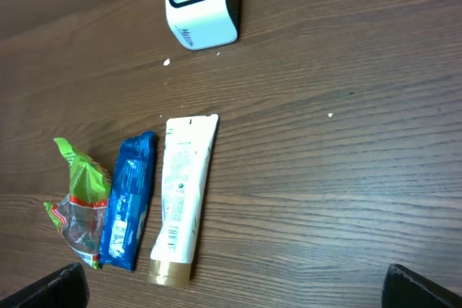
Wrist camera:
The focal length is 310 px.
If you cut the picture in two and binned the half with the green snack packet located at <78, 213>, which half, right or left, did you bin? left
If you average the pixel positions of the tube and the green snack packet located at <78, 213>, is the result to the right or left of the green snack packet located at <78, 213>? right
Sorting by position in the frame with the highest in the image listed first, which of the green snack packet located at <78, 213> or the tube comes first? the tube
